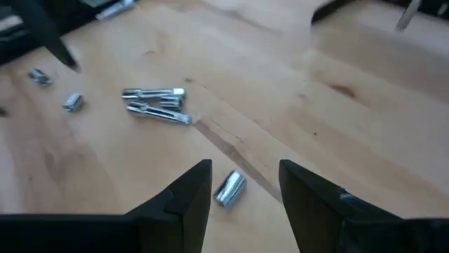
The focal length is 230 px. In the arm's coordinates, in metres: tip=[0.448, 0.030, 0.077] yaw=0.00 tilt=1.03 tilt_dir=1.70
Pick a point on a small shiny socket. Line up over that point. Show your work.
Small shiny socket: pixel (229, 190)
Where the gripper would land: (261, 215)
Error right in the image ≈ -0.021 m
Error up in the image ≈ 0.016 m
Image right, in the arm's axes = (cos(yaw), sin(yaw)) = (cos(0.00), sin(0.00)) = (1.000, 0.000)
Image up, in the arm's axes = (-sin(yaw), cos(yaw)) = (0.000, 1.000)
Move = error right × image right + error up × image up = -0.021 × (1.000, 0.000) + 0.016 × (0.000, 1.000) = (-0.021, 0.016) m
Goal = tip + move = (0.448, 0.030) + (-0.021, 0.016) = (0.427, 0.046) m
Distance to move = √((-0.021)² + 0.016²) = 0.026 m
Already lined up (within 0.02 m)? 0.026 ≥ 0.02, so no
